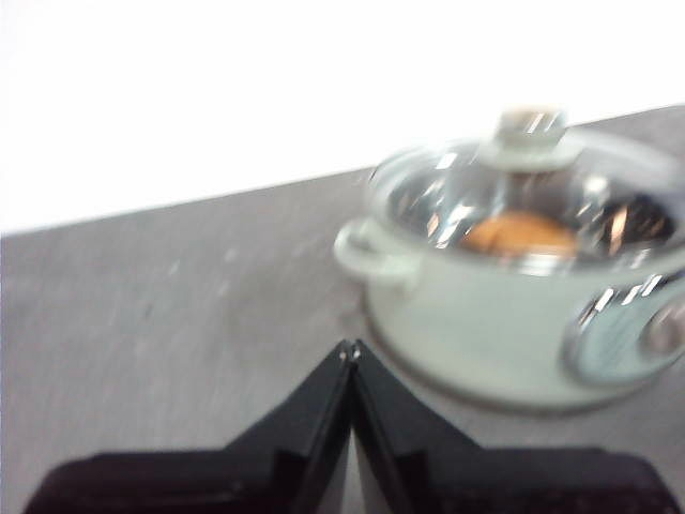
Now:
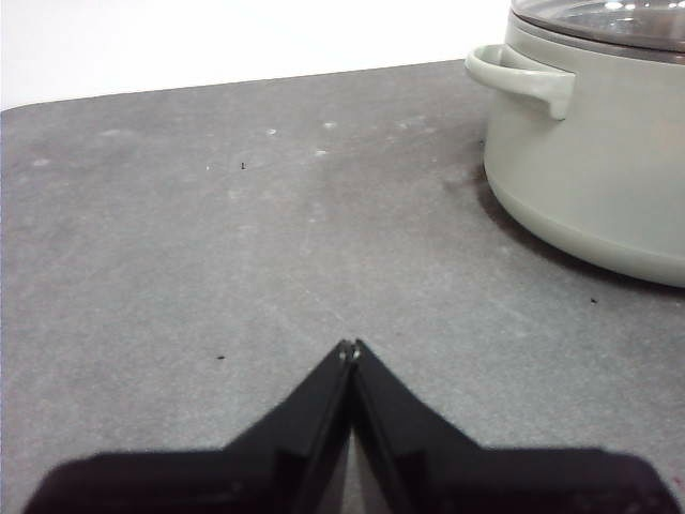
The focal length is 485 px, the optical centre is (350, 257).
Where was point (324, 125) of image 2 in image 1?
[225, 257]
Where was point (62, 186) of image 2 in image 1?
out of view
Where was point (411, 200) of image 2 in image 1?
[310, 336]
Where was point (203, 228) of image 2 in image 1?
[113, 394]
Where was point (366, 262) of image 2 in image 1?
hidden
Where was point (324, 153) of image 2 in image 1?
[227, 290]
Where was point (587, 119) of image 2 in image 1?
[434, 291]
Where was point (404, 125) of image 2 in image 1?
[299, 251]
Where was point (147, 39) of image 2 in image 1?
[38, 180]
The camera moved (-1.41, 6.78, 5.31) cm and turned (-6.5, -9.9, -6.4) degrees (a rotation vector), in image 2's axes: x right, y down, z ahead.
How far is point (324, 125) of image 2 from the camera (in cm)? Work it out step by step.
Same point in image 1: (225, 257)
Lens distortion: small
Corrected for the turn = (225, 257) rotated by (6.5, 9.9, 6.4) degrees = (314, 193)
Shift in y = 193 - 125 = 68 px
Pixels from centre = 193 - 257 = -64 px
Depth = (focal length × move down - pixels from centre × move ahead) / shift = (485 × 6.78 - (-64) × 5.31) / 68 = (3288.3 - (-339.84)) / 68 = 3628.14 / 68 = 53.4 cm
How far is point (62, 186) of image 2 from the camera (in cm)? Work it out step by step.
Same point in image 1: out of view, so can't triangulate
Estimated depth ≈ 44.4 cm
